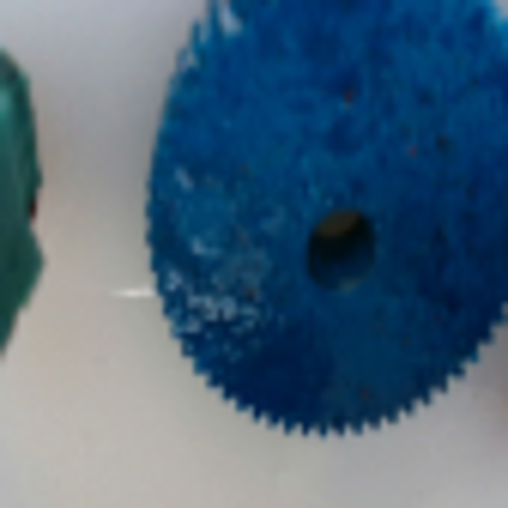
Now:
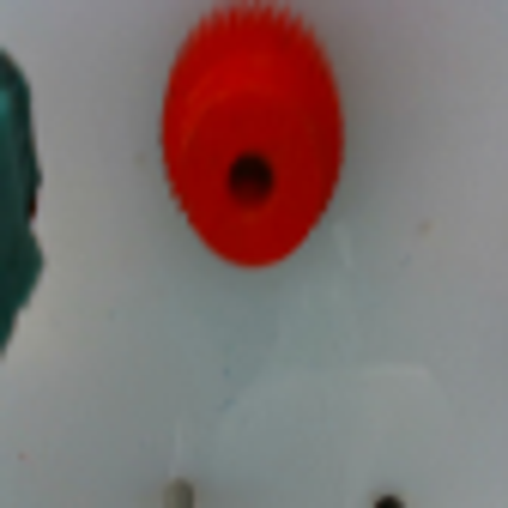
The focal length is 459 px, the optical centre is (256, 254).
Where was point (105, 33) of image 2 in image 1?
[116, 98]
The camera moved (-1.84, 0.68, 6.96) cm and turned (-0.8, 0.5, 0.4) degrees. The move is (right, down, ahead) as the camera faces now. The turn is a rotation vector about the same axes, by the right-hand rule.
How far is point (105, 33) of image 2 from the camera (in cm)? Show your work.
Same point in image 1: (116, 98)
Lens distortion: too large to triangulate
Depth by eye: about 21.7 cm
